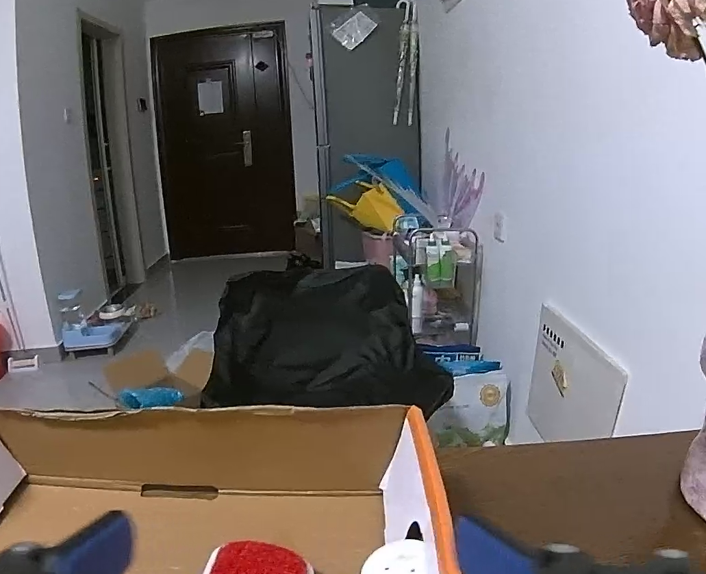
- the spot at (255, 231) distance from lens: 4.50 m
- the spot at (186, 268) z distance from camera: 4.15 m
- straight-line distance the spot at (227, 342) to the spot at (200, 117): 3.54 m
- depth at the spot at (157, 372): 1.70 m
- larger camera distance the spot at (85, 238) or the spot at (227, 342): the spot at (85, 238)
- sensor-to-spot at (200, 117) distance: 4.18 m
